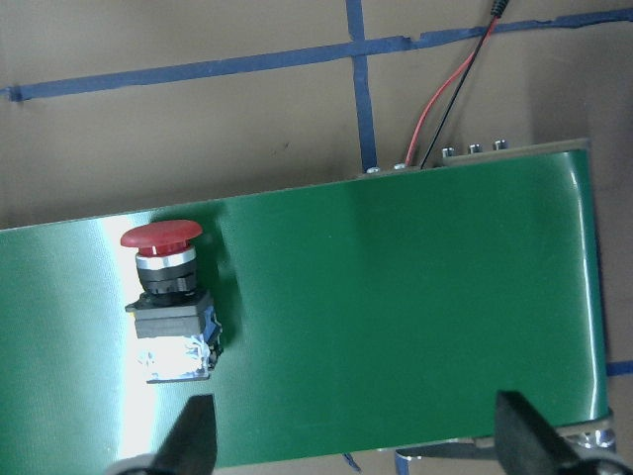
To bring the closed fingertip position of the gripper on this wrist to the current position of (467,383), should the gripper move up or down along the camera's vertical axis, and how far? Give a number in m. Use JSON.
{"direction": "down", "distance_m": 0.024}

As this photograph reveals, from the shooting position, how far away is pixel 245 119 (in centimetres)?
31.3

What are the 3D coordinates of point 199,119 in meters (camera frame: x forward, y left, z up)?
(0.314, 0.081, 0.081)

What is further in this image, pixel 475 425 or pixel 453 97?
pixel 453 97

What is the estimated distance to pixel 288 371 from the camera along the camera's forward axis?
25.9 cm

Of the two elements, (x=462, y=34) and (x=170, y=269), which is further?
(x=462, y=34)

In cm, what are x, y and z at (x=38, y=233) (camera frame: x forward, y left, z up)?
(25.3, 15.5, 0.2)

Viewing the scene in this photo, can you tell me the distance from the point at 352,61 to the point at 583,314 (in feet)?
0.686

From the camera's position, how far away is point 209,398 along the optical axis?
142 mm

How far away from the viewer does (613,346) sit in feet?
1.063

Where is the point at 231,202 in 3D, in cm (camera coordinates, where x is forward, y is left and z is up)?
(24.8, 4.7, 1.9)

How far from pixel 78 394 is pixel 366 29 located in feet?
0.944

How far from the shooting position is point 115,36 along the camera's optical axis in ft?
1.018

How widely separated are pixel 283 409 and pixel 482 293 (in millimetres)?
128

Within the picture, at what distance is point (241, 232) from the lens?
251mm

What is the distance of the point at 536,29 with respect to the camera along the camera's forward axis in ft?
0.996

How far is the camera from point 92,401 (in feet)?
0.862

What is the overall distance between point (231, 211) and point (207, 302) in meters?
0.050

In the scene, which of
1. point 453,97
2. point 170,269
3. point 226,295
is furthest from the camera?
point 453,97

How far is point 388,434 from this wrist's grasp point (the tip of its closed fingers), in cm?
11.5

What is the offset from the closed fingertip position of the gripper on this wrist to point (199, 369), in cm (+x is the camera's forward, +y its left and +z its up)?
(7.8, 7.3, -1.1)

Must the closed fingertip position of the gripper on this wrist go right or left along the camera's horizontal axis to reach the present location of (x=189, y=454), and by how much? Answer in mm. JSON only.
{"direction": "left", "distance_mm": 45}

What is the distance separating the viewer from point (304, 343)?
0.257 metres

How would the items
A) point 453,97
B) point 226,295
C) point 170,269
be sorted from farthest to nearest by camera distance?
point 453,97, point 226,295, point 170,269

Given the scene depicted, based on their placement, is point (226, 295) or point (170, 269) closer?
point (170, 269)

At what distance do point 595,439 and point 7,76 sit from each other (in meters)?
0.435

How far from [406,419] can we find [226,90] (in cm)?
23.7
